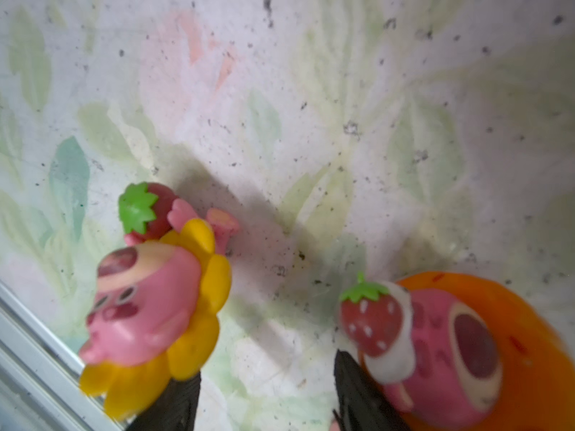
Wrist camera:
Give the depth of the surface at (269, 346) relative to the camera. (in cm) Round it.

12 cm.

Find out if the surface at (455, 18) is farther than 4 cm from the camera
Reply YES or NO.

YES.

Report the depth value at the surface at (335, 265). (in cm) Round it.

11 cm.

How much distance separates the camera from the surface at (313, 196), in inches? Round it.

4 in.

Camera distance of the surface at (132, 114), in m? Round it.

0.10 m.

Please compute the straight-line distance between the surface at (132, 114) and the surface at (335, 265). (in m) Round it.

0.11 m.

